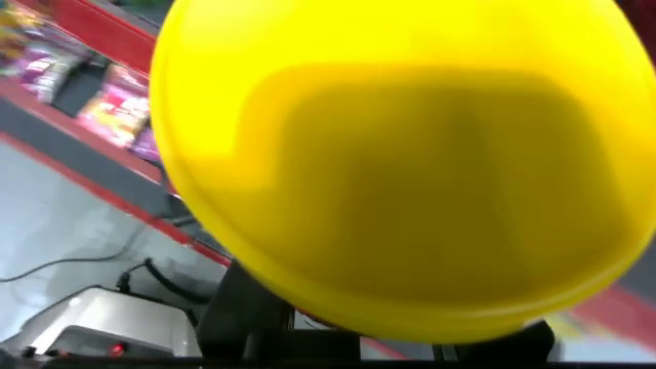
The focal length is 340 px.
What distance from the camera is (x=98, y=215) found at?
105.5 cm

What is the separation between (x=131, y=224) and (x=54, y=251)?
0.758ft

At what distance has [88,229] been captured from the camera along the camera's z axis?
1043 mm

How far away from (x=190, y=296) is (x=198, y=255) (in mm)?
122

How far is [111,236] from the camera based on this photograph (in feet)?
3.419

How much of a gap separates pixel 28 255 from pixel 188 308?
1.673 feet

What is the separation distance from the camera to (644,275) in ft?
0.930

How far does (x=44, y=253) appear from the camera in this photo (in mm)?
1013

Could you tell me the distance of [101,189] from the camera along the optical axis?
1.043 m

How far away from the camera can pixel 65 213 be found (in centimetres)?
104.8

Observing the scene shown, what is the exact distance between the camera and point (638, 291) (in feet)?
0.944

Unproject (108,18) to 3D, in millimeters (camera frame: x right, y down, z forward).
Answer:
(-176, -136, 271)

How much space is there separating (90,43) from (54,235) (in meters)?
1.013

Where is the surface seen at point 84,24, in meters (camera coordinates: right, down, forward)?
(-0.202, -0.136, 0.279)
